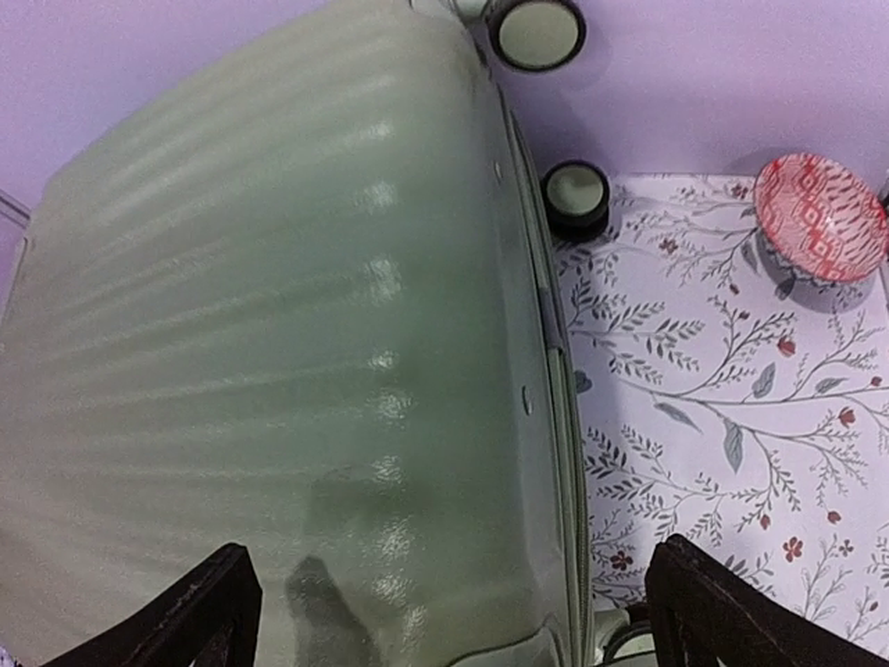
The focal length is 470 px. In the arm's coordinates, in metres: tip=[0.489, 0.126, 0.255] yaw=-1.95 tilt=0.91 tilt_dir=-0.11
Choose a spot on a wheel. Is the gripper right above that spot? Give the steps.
Wheel: pixel (538, 35)
Going straight down, the gripper lands at: (564, 539)
Offset right in the image ≈ 0.041 m (measured in the arm's xy plane; from this camera angle, the point appears left of the landing spot)
Offset up in the image ≈ 0.252 m
Image right, in the arm's axes = (cos(yaw), sin(yaw)) = (cos(-1.95), sin(-1.95)) = (-0.370, -0.929)
Image up, in the arm's axes = (-sin(yaw), cos(yaw)) = (0.929, -0.370)
Move = offset right * image right + offset up * image up = 0.041 * (-0.370, -0.929) + 0.252 * (0.929, -0.370) = (0.219, -0.131) m
Target = tip + move = (0.489, 0.126) + (0.219, -0.131) = (0.708, -0.005) m
Length of the move = sqrt(0.219^2 + (-0.131)^2) = 0.255 m
Lined up (within 0.02 m)? 0.255 >= 0.02, so no
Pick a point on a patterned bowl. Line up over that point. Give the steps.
Patterned bowl: pixel (823, 218)
Going straight down, the gripper lands at: (564, 539)
Offset right in the image ≈ 0.257 m
Offset up in the image ≈ 0.214 m
Image right, in the arm's axes = (cos(yaw), sin(yaw)) = (cos(-1.95), sin(-1.95)) = (-0.370, -0.929)
Image up, in the arm's axes = (-sin(yaw), cos(yaw)) = (0.929, -0.370)
Move = offset right * image right + offset up * image up = 0.257 * (-0.370, -0.929) + 0.214 * (0.929, -0.370) = (0.104, -0.318) m
Target = tip + move = (0.489, 0.126) + (0.104, -0.318) = (0.593, -0.192) m
Length of the move = sqrt(0.104^2 + (-0.318)^2) = 0.335 m
Lined up before moving (within 0.02 m)? 0.335 >= 0.02, so no
